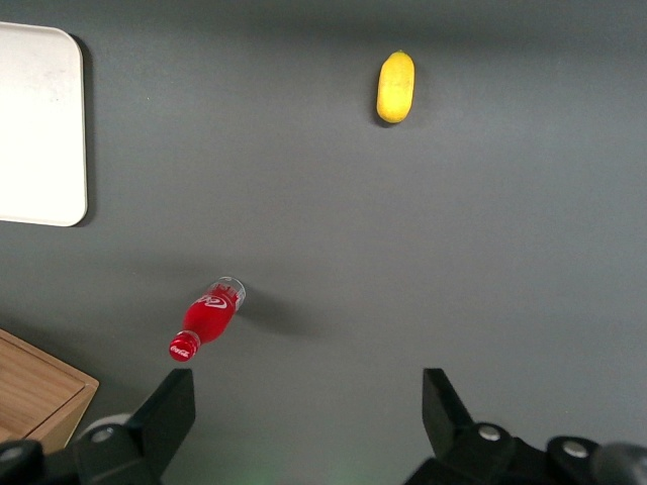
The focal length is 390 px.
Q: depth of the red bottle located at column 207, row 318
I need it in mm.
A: 473 mm
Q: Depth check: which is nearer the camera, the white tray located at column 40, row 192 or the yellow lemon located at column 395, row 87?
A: The yellow lemon
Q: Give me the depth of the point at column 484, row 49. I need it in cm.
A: 53.1 cm
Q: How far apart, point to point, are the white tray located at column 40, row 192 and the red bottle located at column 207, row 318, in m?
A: 0.339 m
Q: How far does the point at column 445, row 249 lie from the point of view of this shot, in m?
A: 0.588 m
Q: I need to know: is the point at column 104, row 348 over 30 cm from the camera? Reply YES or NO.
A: YES
